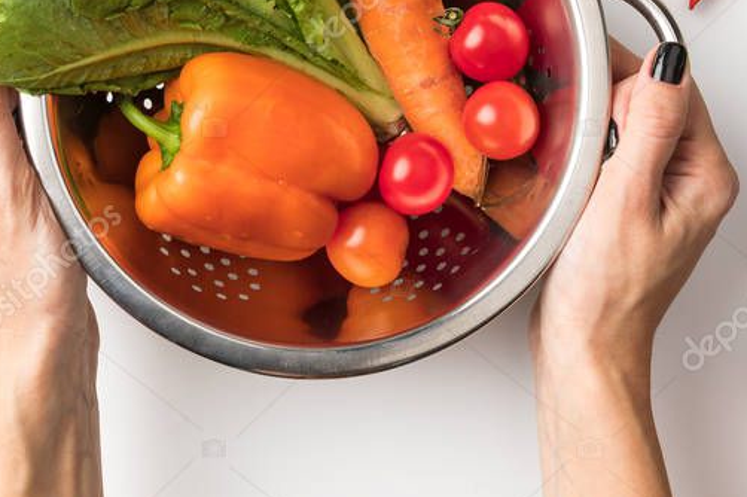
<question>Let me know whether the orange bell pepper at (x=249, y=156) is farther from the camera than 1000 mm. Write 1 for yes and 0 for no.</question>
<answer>0</answer>
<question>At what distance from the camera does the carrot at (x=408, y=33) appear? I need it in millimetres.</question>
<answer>740 mm.</answer>
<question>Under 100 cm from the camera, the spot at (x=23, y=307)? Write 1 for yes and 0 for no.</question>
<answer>1</answer>
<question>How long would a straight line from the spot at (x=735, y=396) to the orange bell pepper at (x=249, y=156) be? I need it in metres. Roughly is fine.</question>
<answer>0.24 m or so.</answer>
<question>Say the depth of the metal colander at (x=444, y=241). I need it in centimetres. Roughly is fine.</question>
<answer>The depth is 76 cm.</answer>
